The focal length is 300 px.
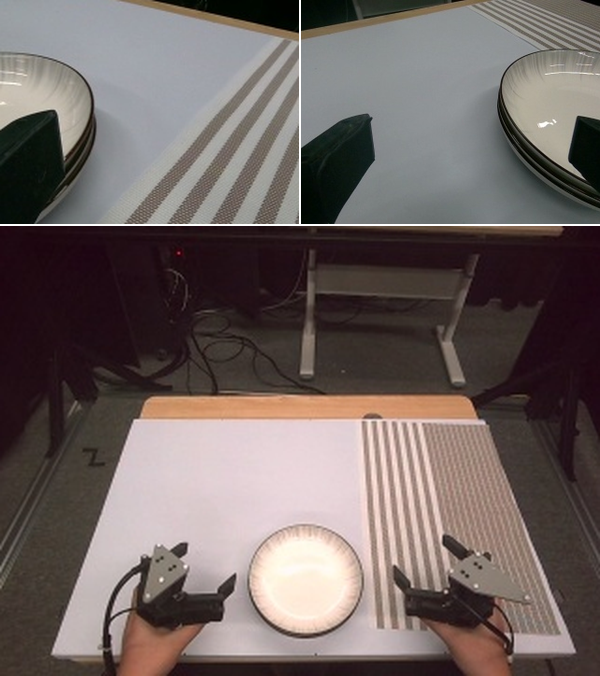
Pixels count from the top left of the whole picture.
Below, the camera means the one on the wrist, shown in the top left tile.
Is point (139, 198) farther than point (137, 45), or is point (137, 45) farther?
point (137, 45)

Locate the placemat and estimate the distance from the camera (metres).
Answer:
(272, 170), 0.214 metres

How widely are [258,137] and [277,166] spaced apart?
0.108ft

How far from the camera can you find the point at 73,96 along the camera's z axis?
0.768ft

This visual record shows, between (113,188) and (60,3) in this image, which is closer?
(113,188)

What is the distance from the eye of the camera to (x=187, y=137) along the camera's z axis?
246 millimetres

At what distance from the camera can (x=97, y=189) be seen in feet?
0.678

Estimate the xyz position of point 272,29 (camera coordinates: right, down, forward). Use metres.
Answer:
(0.208, -0.140, 0.478)

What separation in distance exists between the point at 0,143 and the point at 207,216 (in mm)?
148

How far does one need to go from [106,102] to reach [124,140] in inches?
2.24

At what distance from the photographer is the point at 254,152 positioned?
229mm

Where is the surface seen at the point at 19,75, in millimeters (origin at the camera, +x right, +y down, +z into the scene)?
(-110, -31, 262)

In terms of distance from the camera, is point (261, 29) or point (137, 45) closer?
point (137, 45)

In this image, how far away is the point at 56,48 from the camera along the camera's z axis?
38.3 centimetres

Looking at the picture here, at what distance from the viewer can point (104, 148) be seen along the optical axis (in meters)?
0.238

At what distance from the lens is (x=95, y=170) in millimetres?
220

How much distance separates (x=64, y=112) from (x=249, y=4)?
5.538 feet

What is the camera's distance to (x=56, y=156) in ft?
0.284
